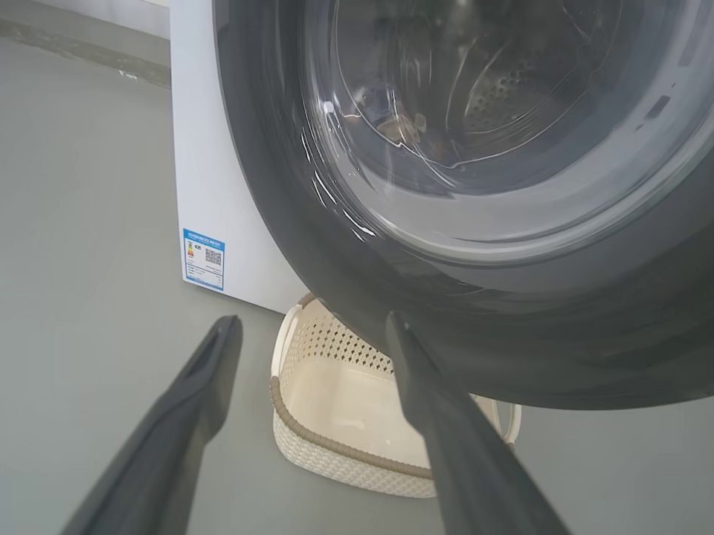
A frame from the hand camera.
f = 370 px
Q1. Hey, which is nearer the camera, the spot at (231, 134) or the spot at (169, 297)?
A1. It's the spot at (231, 134).

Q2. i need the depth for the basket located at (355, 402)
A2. Estimated at 0.537 m.

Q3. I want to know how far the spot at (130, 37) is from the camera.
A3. Depth: 0.946 m.

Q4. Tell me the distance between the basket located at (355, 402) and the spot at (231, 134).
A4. Around 0.399 m, point to point.

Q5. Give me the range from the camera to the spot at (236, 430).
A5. I'd say 0.448 m.

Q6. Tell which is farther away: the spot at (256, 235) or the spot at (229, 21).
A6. The more distant is the spot at (256, 235).

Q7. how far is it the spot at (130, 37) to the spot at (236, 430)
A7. The distance is about 1.112 m.

